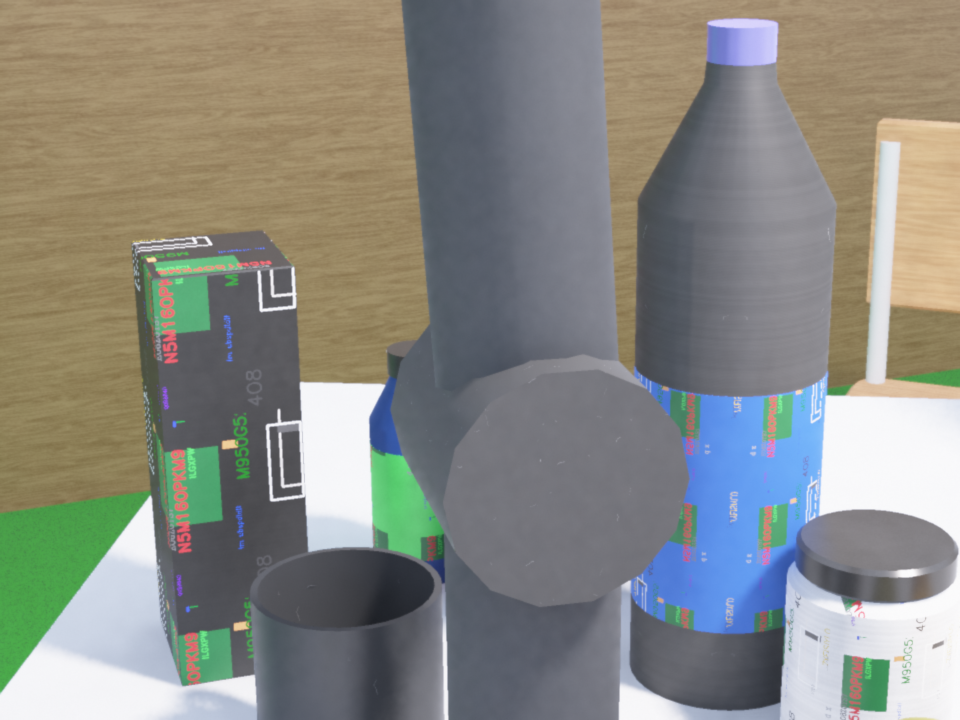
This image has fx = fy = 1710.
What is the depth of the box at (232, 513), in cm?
83.2
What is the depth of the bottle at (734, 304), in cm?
78.0
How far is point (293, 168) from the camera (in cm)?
328.4
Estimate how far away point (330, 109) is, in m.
3.276
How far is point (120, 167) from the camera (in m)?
3.162
